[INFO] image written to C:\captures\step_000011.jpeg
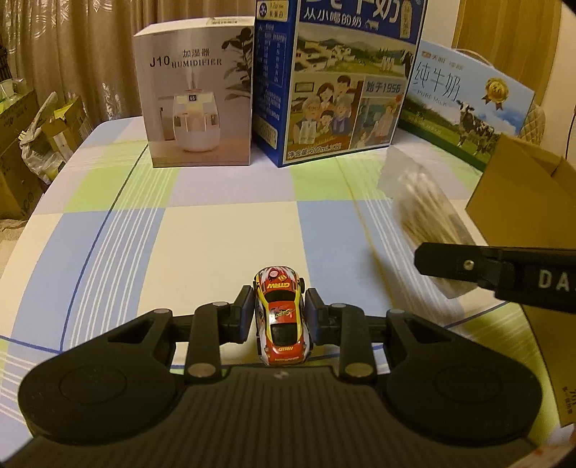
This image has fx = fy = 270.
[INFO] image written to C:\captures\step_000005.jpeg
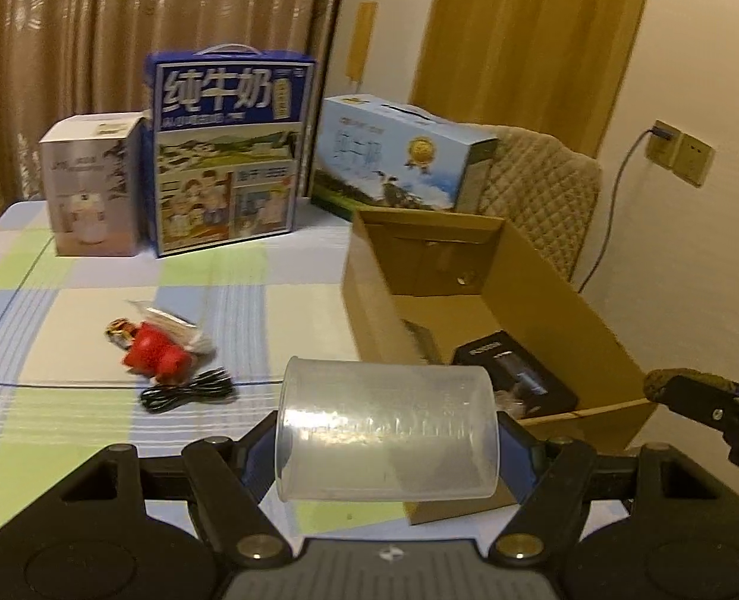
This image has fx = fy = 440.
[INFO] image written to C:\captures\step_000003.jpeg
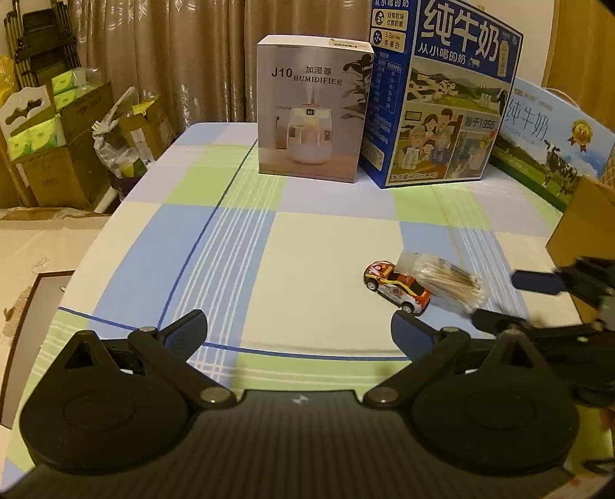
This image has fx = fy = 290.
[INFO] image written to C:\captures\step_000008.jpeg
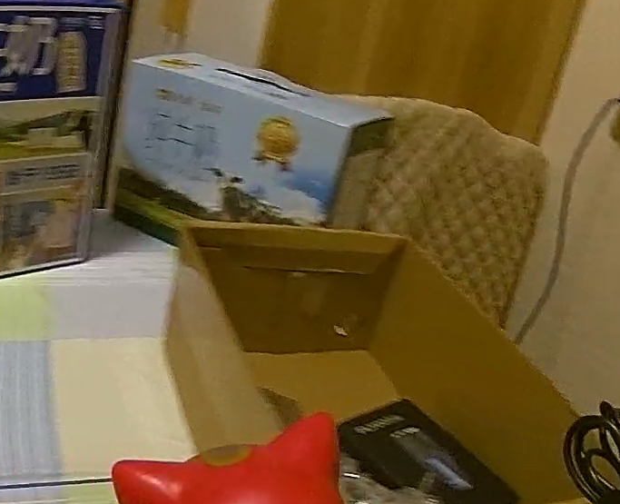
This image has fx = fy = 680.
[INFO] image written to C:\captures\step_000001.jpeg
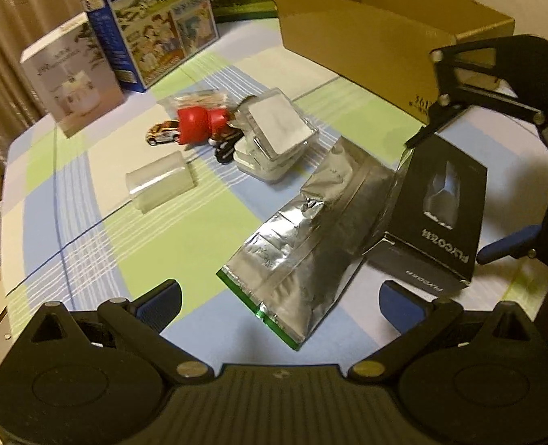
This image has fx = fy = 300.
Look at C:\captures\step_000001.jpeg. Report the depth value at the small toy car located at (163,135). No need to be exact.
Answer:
38 cm.
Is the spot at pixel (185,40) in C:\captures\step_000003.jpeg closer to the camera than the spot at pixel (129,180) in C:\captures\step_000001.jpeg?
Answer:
Nope.
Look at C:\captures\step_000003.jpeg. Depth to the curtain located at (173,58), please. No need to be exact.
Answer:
110 cm.
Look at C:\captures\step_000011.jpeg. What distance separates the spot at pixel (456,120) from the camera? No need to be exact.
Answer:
40 cm.
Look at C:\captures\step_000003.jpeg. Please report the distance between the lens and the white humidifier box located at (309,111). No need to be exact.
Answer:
32 cm.
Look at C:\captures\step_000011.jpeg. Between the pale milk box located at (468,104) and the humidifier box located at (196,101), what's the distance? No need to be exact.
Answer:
46 cm.
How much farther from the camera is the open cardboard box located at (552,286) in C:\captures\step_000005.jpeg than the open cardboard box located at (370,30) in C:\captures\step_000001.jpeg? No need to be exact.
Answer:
18 cm.
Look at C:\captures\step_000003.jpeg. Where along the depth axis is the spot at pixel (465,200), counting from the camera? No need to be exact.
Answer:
38 cm.
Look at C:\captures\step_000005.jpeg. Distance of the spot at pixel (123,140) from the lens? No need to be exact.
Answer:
48 cm.
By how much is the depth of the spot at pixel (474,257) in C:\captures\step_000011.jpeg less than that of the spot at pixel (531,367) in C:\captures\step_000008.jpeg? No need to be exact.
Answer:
36 cm.
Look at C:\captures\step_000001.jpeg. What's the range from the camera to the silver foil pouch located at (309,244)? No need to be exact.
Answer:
22 cm.
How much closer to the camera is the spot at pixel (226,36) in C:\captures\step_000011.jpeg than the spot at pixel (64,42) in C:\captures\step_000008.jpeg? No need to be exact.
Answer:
35 cm.
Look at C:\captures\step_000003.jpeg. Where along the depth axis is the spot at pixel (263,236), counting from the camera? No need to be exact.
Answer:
30 cm.
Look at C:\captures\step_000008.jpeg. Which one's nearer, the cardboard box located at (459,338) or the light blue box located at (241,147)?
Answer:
The cardboard box.
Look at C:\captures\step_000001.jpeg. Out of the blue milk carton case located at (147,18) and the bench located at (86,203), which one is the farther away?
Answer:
The blue milk carton case.
